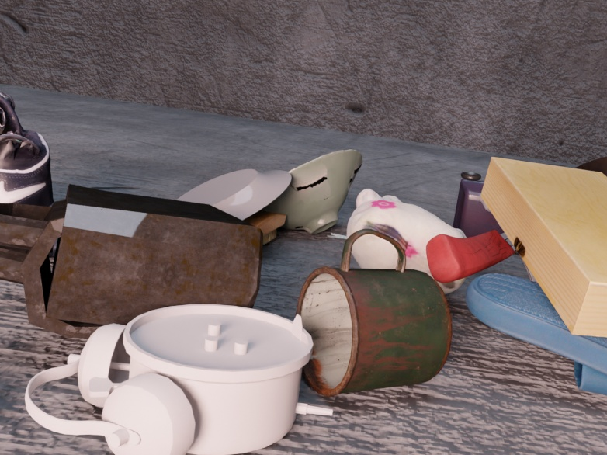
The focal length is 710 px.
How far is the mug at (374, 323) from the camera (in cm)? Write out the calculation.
Edges: (372, 229), (372, 390)
Physical span ≈ 11.1 cm
Span in the image = 390 - 229 = 161 px
Distance = focal length · physical span / span in the image = 710 · 11.1 / 161 = 49.0 cm
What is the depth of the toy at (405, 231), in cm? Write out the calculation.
Edges: (352, 246), (464, 280)
Physical span ≈ 12.3 cm
Span in the image = √((464 - 352)² + (280 - 246)²) = 117 px
Distance = focal length · physical span / span in the image = 710 · 12.3 / 117 = 74.6 cm
